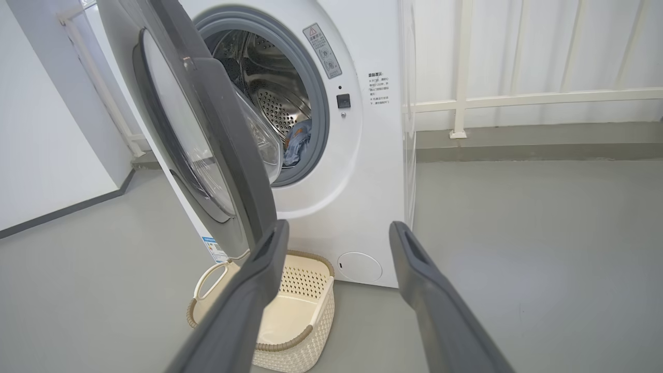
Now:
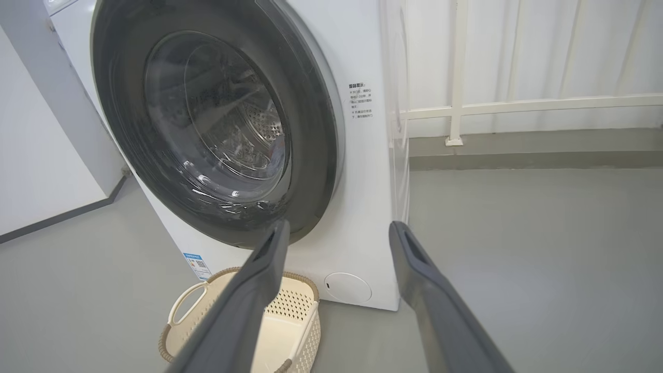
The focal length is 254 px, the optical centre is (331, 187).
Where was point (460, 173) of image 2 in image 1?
[464, 165]
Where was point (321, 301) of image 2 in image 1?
[335, 280]
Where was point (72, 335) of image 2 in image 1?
[94, 316]
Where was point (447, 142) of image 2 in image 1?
[452, 134]
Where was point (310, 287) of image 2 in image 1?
[325, 265]
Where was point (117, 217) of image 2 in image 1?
[129, 208]
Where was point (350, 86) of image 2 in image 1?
[369, 75]
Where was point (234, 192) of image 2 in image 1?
hidden
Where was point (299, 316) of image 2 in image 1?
[314, 294]
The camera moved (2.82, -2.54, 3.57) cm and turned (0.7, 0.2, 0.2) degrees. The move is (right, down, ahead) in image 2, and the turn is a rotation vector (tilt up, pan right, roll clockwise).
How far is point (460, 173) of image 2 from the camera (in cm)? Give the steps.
Match in image 1: (464, 165)
Lens distortion: small
With the camera's turn undone = (464, 165) rotated by (-0.7, -0.2, -0.2) degrees = (463, 168)
Shift in y = 168 - 173 = -5 px, too small to triangulate
Depth by eye ≈ 107.9 cm
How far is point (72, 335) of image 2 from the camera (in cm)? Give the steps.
Match in image 1: (94, 316)
Lens distortion: too large to triangulate
Depth by eye ≈ 64.9 cm
